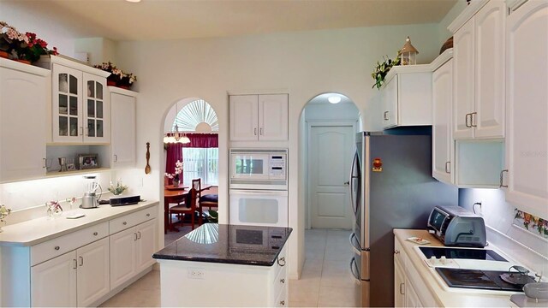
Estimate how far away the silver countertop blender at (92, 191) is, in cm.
361.5
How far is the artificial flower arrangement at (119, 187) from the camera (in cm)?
397.6
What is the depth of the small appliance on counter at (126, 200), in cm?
370.1
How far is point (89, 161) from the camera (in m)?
3.611
